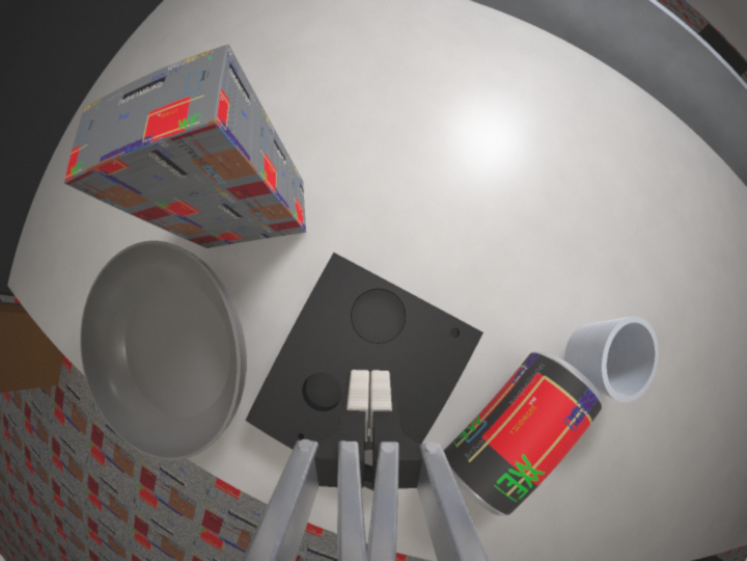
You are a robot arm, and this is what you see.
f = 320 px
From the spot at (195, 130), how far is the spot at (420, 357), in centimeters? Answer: approx. 19.2 cm
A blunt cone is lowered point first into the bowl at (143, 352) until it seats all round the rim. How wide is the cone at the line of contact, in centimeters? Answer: approx. 17.7 cm
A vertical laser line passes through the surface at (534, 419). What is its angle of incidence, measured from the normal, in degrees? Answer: approx. 33°
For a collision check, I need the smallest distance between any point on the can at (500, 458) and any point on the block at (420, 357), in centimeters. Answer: approx. 1.8 cm
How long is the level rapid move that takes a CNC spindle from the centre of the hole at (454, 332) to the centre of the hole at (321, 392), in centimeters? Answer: approx. 10.3 cm
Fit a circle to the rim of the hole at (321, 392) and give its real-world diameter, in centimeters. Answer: approx. 2.9 cm
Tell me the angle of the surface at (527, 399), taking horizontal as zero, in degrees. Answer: approx. 53°
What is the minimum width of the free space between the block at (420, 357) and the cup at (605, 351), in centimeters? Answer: approx. 8.9 cm
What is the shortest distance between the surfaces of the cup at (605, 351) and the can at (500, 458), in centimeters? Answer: approx. 0.8 cm
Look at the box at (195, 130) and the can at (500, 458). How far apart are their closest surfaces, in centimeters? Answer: approx. 19.5 cm
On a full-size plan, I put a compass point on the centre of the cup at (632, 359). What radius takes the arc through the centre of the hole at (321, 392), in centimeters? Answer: approx. 23.3 cm
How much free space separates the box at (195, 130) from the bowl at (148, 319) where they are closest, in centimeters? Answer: approx. 0.7 cm
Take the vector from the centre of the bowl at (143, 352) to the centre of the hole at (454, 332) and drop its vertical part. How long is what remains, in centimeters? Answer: approx. 24.1 cm
